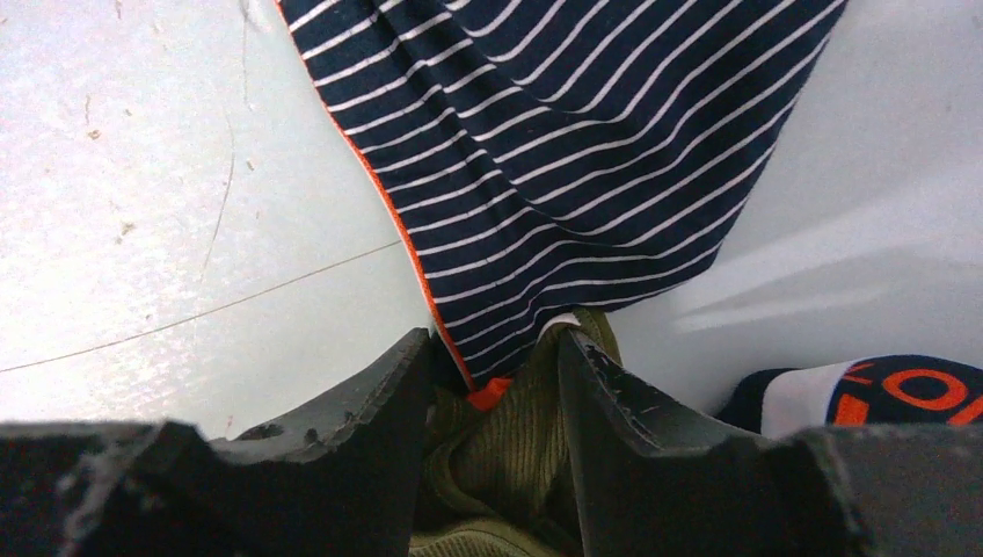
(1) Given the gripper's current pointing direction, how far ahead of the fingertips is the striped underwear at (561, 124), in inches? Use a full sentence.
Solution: Ignoring sideways offset, the striped underwear at (561, 124) is ahead of the fingertips along the tool axis by 0.7 inches.
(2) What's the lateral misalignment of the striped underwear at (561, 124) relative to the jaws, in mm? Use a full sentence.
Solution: In the left-right direction, the striped underwear at (561, 124) is displaced from the claw by 15 millimeters to the right.
